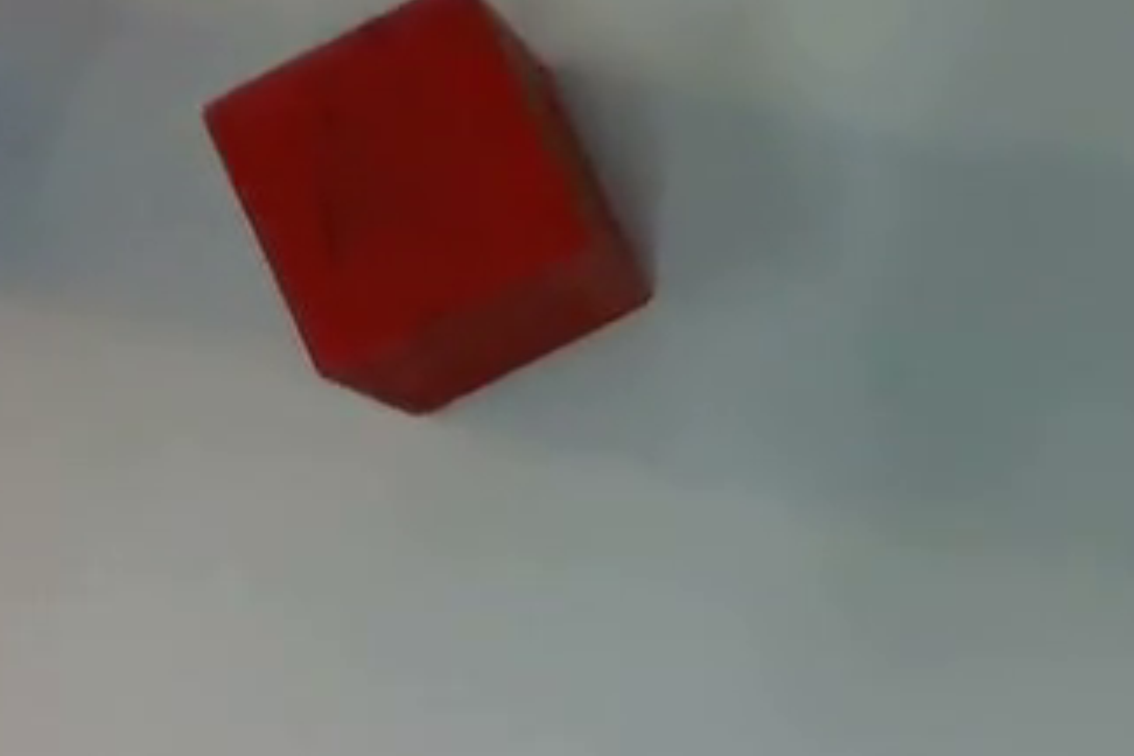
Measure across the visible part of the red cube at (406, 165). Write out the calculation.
True span ≈ 6.4 cm
Edge pixels: (342, 36), (509, 371)
Apparent span = sqrt((509 - 342)^2 + (371 - 36)^2) = 374 px
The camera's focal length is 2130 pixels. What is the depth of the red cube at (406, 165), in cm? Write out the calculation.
Depth = focal length * true span / apparent span = 2130 * 6.4 / 374 = 36.4 cm
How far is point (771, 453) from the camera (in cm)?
37.7
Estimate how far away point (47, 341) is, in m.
0.398
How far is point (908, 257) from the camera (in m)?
0.378
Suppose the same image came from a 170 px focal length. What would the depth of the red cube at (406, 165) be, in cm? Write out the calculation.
Depth = focal length * true span / apparent span = 170 * 6.4 / 374 = 2.9 cm
